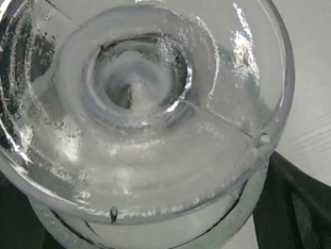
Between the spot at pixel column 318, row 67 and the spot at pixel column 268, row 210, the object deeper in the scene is the spot at pixel column 318, row 67.
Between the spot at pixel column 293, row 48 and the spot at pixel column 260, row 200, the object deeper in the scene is the spot at pixel column 293, row 48.
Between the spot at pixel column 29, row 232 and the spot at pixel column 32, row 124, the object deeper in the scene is the spot at pixel column 29, row 232.
